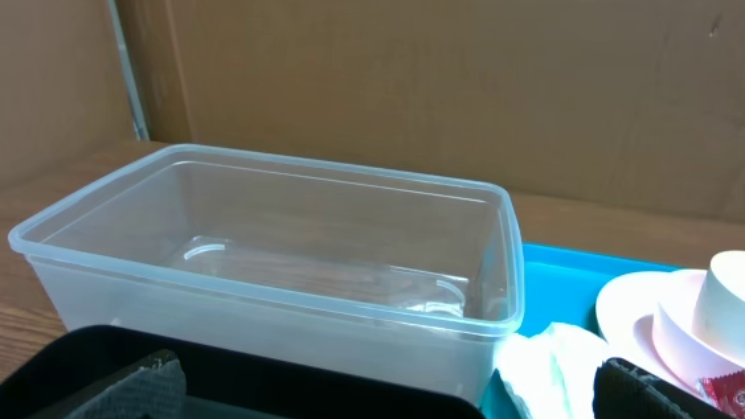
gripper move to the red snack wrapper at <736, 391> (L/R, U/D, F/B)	19.9 cm to the right; 12.3 cm down; 10.8 cm forward.
